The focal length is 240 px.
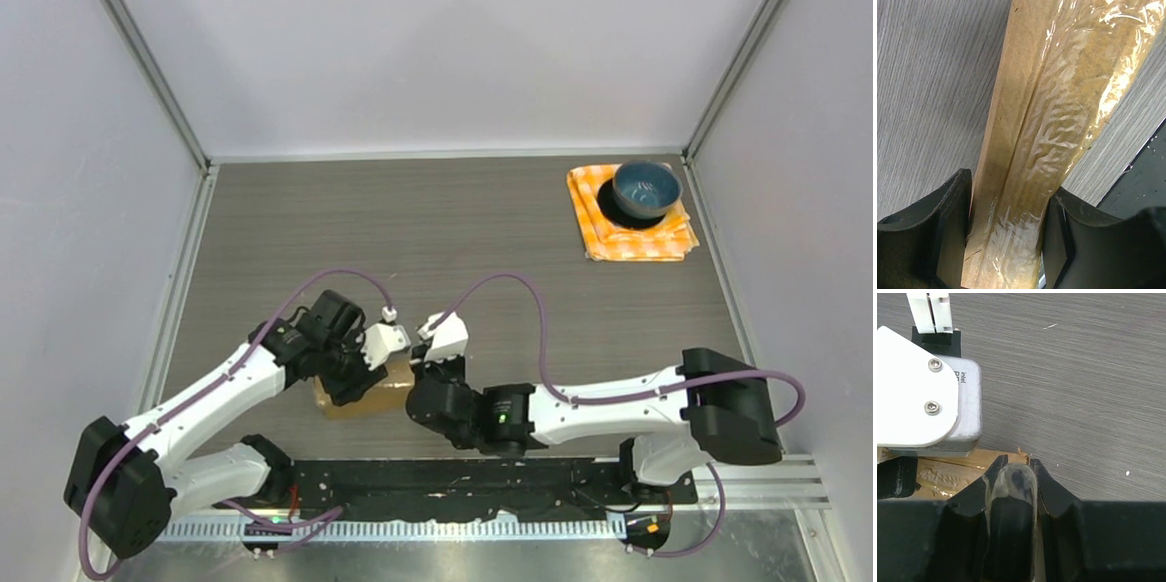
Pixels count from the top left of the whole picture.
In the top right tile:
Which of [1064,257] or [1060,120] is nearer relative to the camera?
[1064,257]

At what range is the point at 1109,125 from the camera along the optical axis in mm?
199

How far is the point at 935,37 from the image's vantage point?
6.42 inches

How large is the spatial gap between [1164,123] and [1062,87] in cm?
14.6

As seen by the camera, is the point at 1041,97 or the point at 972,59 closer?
the point at 1041,97

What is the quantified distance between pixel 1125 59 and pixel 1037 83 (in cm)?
3.4

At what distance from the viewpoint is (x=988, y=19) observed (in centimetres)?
16.1

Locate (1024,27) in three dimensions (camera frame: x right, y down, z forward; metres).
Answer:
(0.001, -0.045, 0.091)

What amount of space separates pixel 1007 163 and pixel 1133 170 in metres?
0.156

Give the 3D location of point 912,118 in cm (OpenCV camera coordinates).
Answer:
(-8.8, -2.1, 18.7)

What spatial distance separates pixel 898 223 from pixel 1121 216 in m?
0.225

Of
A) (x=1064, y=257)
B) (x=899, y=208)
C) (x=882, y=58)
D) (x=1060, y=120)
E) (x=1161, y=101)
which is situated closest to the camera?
(x=1064, y=257)

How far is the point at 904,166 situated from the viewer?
205mm

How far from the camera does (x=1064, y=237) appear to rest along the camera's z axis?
0.080 metres

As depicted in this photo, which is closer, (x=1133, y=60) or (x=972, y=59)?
(x=1133, y=60)

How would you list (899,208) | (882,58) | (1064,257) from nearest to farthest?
1. (1064,257)
2. (882,58)
3. (899,208)

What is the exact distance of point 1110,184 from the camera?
22.4 cm

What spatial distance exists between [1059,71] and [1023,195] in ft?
0.186

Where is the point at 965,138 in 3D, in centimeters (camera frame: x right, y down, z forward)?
(-4.7, -0.5, 19.7)

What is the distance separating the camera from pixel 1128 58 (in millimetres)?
92

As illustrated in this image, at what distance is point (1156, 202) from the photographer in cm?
23.4

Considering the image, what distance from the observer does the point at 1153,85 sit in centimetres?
18.7
